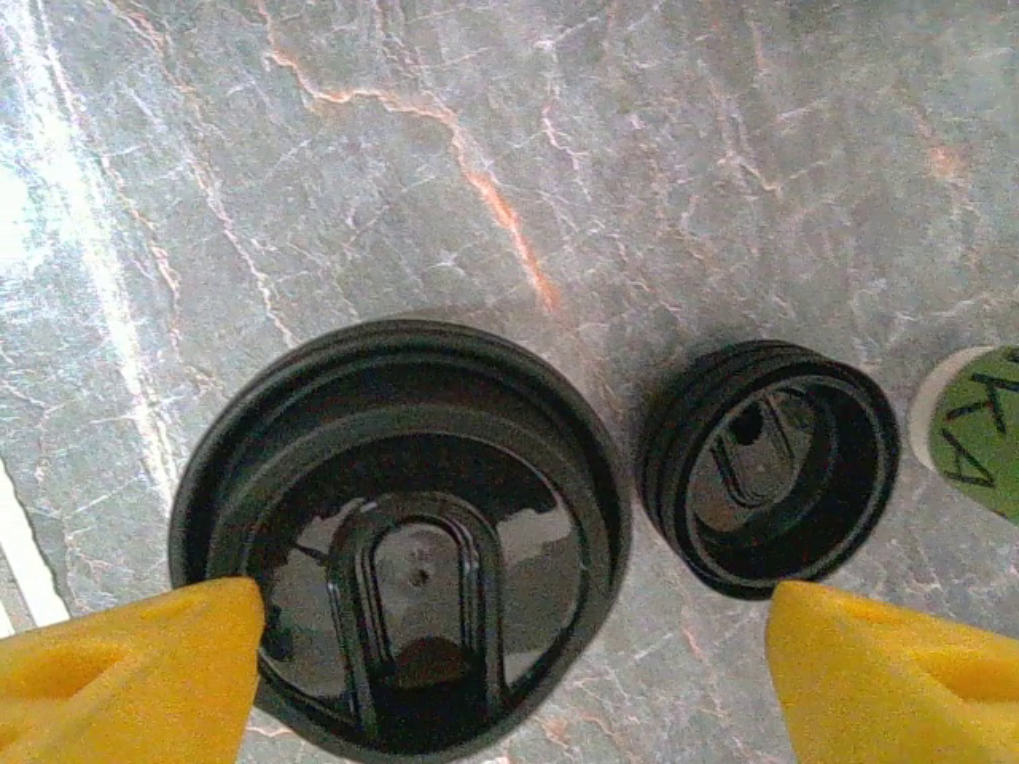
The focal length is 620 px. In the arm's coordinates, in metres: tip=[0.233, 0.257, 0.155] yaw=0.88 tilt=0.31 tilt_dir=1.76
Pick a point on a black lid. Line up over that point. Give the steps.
Black lid: at (769, 457)
Where the gripper would land: (495, 546)
Error right in the picture ≈ 0.116 m
Error up in the picture ≈ -0.023 m (measured parallel to the ground, though from here the point appears above the landing spot)
Picture right, in the arm's axes = (cos(yaw), sin(yaw)) = (cos(0.88), sin(0.88)) = (0.637, 0.771)
Picture up, in the arm's axes = (-sin(yaw), cos(yaw)) = (-0.771, 0.637)
Move = error right * picture right + error up * picture up = 0.116 * (0.637, 0.771) + (-0.023) * (-0.771, 0.637) = (0.092, 0.075) m
Goal = tip + move = (0.233, 0.257) + (0.092, 0.075) = (0.325, 0.332) m
Length of the move = sqrt(0.092^2 + 0.075^2) = 0.119 m
Lined up before the move (within 0.02 m)? 0.119 >= 0.02, so no
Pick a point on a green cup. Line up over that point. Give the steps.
Green cup: at (964, 413)
Where the gripper would land: (495, 546)
Error right in the picture ≈ 0.203 m
Error up in the picture ≈ -0.011 m (measured parallel to the ground, though from here the point appears above the landing spot)
Picture right, in the arm's axes = (cos(yaw), sin(yaw)) = (cos(0.88), sin(0.88)) = (0.637, 0.771)
Picture up, in the arm's axes = (-sin(yaw), cos(yaw)) = (-0.771, 0.637)
Move = error right * picture right + error up * picture up = 0.203 * (0.637, 0.771) + (-0.011) * (-0.771, 0.637) = (0.138, 0.150) m
Goal = tip + move = (0.233, 0.257) + (0.138, 0.150) = (0.371, 0.407) m
Length of the move = sqrt(0.138^2 + 0.150^2) = 0.204 m
Lined up before the move (within 0.02 m)? 0.204 >= 0.02, so no
